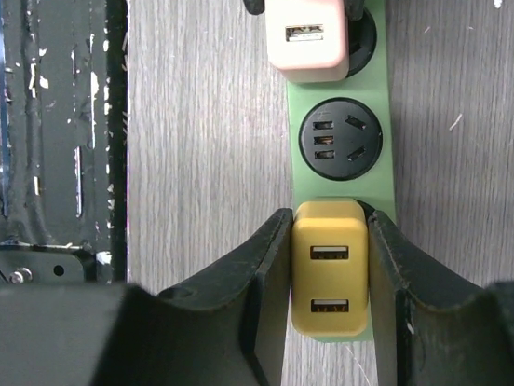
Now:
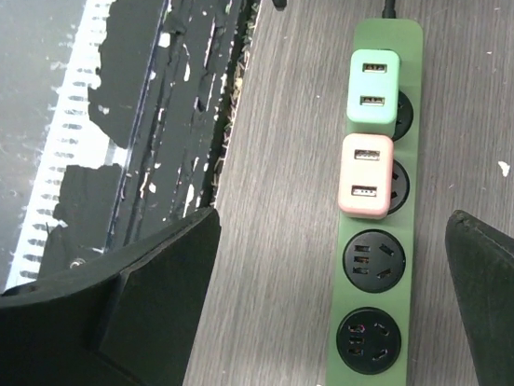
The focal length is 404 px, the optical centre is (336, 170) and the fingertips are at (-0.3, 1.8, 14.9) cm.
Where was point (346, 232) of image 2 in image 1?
[299, 106]
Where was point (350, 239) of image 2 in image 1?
[306, 115]
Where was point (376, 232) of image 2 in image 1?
[339, 101]
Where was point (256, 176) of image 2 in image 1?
[173, 50]
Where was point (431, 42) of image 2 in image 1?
out of view
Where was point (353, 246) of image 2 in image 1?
[311, 124]
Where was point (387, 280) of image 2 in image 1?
[362, 161]
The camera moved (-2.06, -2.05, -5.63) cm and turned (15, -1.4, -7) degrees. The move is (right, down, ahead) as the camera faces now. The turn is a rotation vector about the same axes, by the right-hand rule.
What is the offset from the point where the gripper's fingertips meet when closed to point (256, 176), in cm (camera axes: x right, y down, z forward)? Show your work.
In image 1: (173, 50)
Lens distortion: small
Corrected for the turn = (173, 50) rotated by (-15, 1.4, 7) degrees = (200, 142)
Parallax in x = 200 - 256 = -56 px
Pixels from centre = 200 - 336 = -136 px
Depth = (focal length · move right - pixels from centre · move ahead) / parallax = (404 · (-2.06) - (-136) · (-5.63)) / (-56) = (-832.24 - 765.68) / (-56) = -1597.92 / (-56) = 28.5 cm
Right of the camera = (x - centre x) · depth / focal length = (256 - 336) · 28.5 / 404 = -5.6 cm
Down from the camera = (y - centre y) · depth / focal length = (176 - 170) · 28.5 / 404 = 0.4 cm
From the fingertips = (right, down, depth) - fingertips = (-5.6, 0.4, 28.5) - (-0.3, 1.8, 14.9) = (-5.3, -1.4, 13.6) cm
Between the fingers? no
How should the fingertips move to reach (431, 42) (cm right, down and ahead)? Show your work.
In image 1: out of view, so can't triangulate
Estimated depth ≈ 28.8 cm
Right of the camera = (x - centre x) · depth / focal length = (431 - 336) · 28.8 / 404 = 6.8 cm
Down from the camera = (y - centre y) · depth / focal length = (42 - 170) · 28.8 / 404 = -9.1 cm
From the fingertips = (right, down, depth) - fingertips = (6.8, -9.1, 28.8) - (-0.3, 1.8, 14.9) = (7.1, -10.9, 13.9) cm
Between the fingers? no
